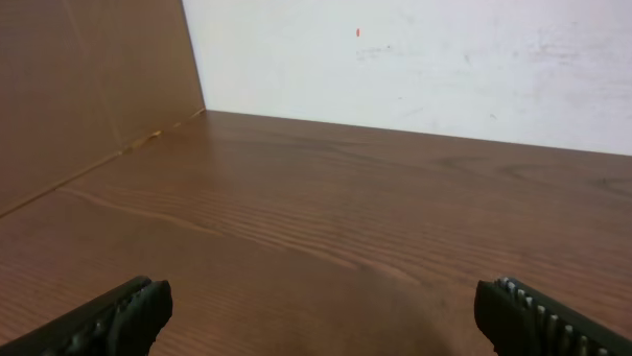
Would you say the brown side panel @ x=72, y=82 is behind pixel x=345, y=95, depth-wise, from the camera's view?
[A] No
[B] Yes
A
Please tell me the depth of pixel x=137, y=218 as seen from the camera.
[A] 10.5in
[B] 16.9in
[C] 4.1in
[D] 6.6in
B
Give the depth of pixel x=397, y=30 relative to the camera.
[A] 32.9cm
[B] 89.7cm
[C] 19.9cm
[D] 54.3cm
D
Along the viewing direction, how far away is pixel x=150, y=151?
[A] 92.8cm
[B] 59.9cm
B
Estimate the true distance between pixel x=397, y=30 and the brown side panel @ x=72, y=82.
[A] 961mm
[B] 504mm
B
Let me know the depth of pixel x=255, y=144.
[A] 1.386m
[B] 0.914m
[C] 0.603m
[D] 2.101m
C
